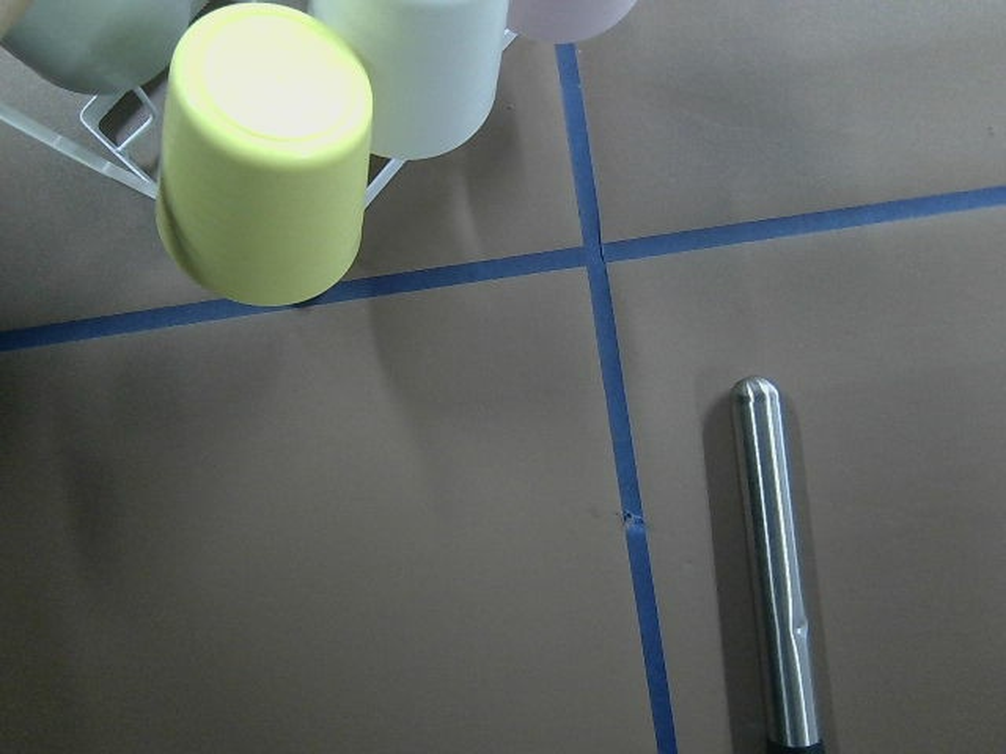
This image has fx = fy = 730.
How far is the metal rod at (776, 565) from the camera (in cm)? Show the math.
Real span ≈ 1.9 cm
Endpoints: (757, 567), (798, 563)
Apparent span = sqrt((798 - 757)^2 + (567 - 563)^2) = 41 px
Depth = focal length * real span / apparent span = 730 * 1.9 / 41 = 33.8 cm
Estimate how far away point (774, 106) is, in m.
0.360
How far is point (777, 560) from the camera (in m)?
0.343
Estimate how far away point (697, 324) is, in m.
0.360
